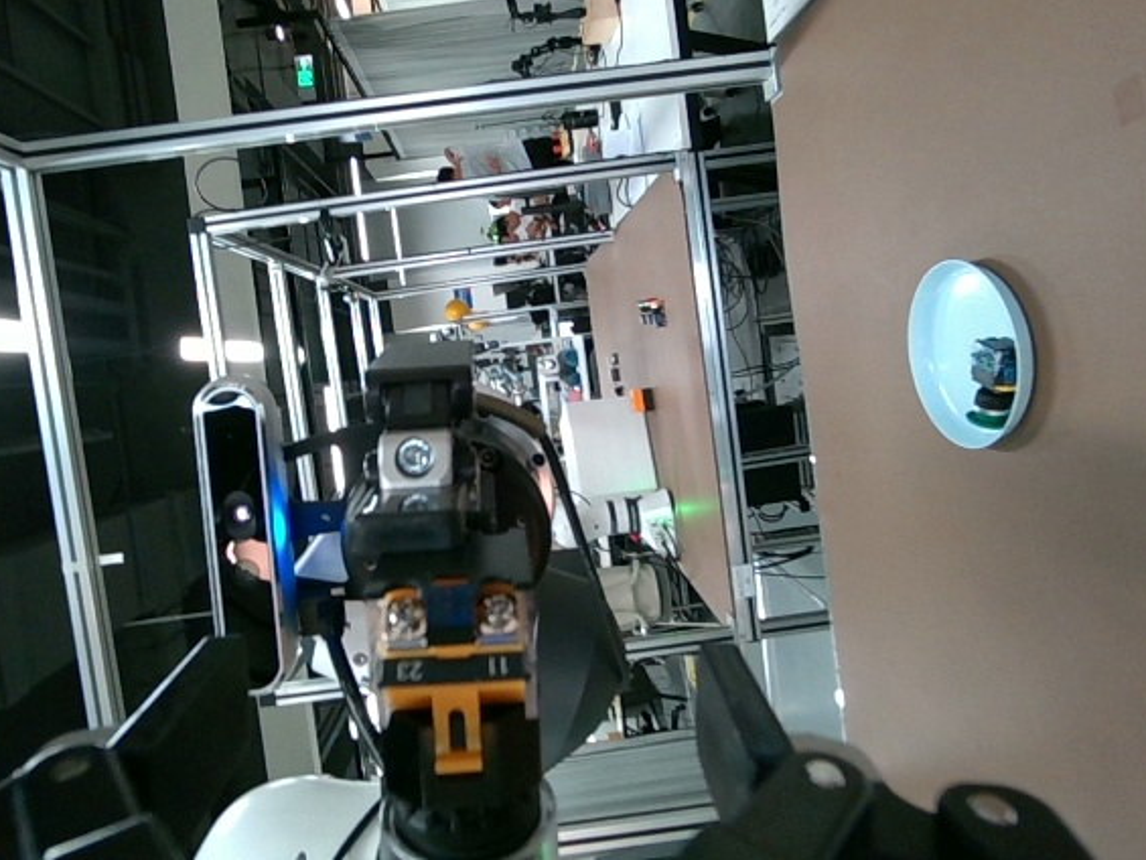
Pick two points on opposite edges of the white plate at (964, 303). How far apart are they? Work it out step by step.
Real size ≈ 17.7 cm
Edge pixels: (971, 264), (971, 447)
Size in the image = 447 - 264 = 183 px
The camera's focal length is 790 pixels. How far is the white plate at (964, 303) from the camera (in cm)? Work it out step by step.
Depth = focal length * real size / size in the image = 790 * 17.7 / 183 = 76.4 cm
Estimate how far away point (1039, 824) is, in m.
0.09
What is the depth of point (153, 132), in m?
1.20
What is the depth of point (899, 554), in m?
0.98
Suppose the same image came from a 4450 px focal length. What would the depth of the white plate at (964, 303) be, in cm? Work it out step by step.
Depth = focal length * real size / size in the image = 4450 * 17.7 / 183 = 430.4 cm
